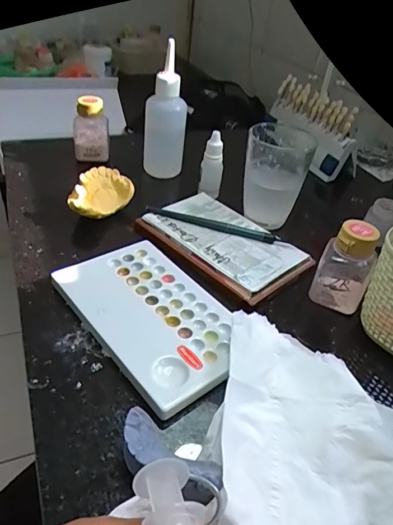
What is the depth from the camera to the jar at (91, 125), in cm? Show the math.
Edge pixels: (91, 95), (91, 162)
Physical size across the view ~ 8.2 cm
Size in the image = 162 - 95 = 67 px
Focal length ~ 410 px
Depth = focal length * physical size / size in the image = 410 * 8.2 / 67 = 50.2 cm
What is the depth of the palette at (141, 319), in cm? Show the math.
Edge pixels: (105, 253), (213, 388)
Physical size across the view ~ 13.2 cm
Size in the image = sqrt((213 - 105)**2 + (388 - 253)**2) = 173 px
Depth = focal length * physical size / size in the image = 410 * 13.2 / 173 = 31.3 cm
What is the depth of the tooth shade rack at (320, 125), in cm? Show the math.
Edge pixels: (288, 74), (353, 177)
Physical size across the view ~ 17.2 cm
Size in the image = sqrt((353 - 288)**2 + (177 - 74)**2) = 122 px
Depth = focal length * physical size / size in the image = 410 * 17.2 / 122 = 57.8 cm
